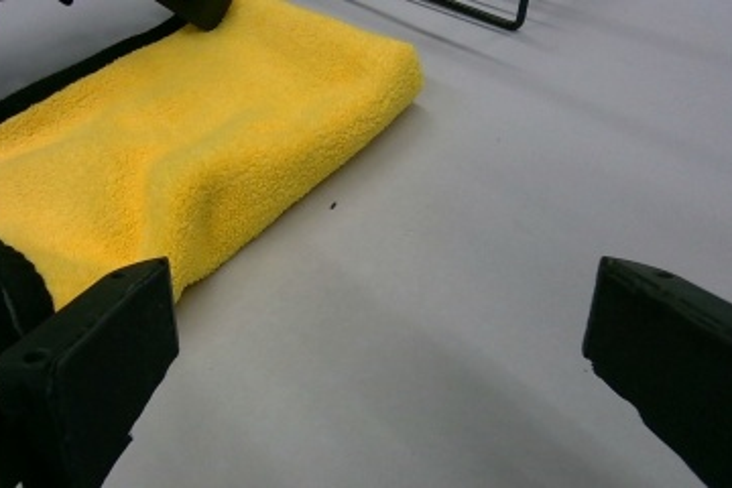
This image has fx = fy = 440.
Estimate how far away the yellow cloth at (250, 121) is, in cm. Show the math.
Real span ≈ 17.3 cm
Opposite edges: (16, 249), (400, 40)
Span in the image = √((400 − 16)² + (249 − 40)²) = 437 px
Depth = focal length × real span ÷ span in the image = 440 × 17.3 ÷ 437 = 17.4 cm
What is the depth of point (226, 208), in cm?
16.2
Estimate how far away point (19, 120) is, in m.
0.206
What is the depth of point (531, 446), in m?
0.123
